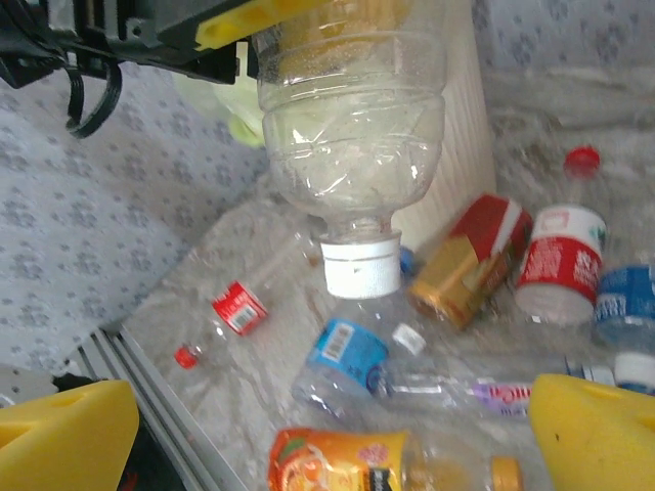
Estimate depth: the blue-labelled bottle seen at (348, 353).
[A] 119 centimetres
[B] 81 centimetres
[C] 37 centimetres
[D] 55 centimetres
[C]
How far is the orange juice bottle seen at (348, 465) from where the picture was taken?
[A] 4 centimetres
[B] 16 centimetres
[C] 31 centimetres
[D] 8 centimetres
[C]
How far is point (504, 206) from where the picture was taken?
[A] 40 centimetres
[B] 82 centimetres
[A]
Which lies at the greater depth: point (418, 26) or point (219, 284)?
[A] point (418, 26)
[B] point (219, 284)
[B]
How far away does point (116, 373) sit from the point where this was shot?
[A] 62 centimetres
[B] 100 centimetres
[A]
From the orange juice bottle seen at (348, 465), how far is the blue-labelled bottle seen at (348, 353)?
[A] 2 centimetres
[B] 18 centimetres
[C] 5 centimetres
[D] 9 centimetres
[D]
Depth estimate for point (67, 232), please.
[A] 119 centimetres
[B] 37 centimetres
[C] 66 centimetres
[C]
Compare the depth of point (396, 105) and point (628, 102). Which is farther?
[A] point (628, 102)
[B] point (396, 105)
[A]
